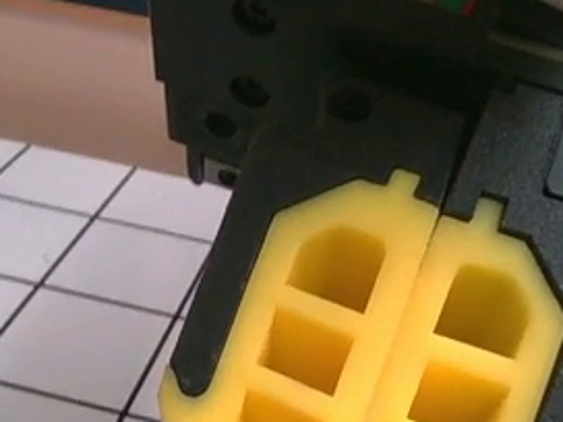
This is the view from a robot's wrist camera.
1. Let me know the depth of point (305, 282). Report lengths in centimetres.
11.0 cm
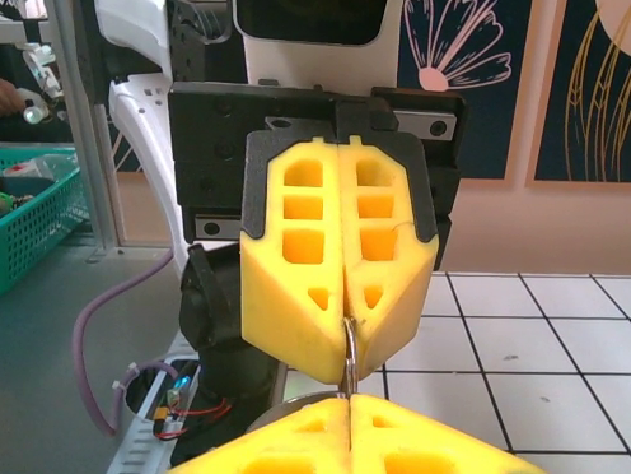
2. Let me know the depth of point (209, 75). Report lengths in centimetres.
26.5 cm
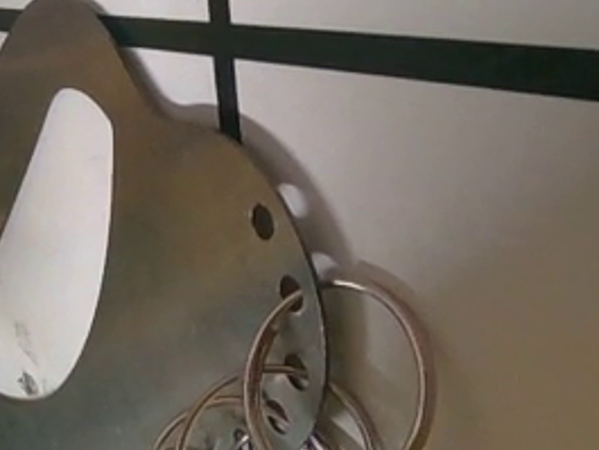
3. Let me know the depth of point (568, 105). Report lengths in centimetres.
7.1 cm
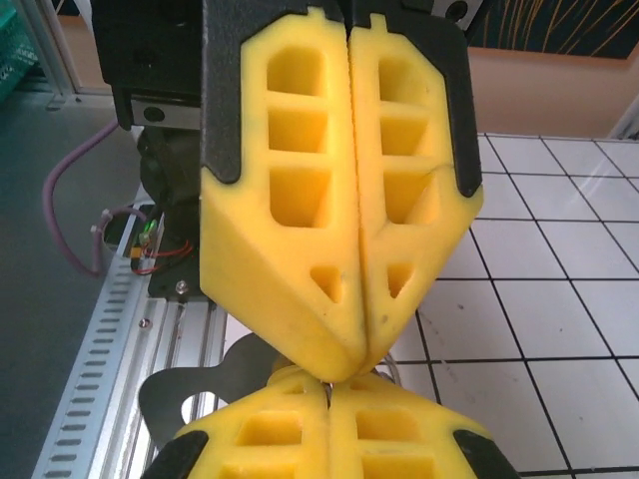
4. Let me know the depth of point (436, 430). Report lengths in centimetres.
6.3 cm
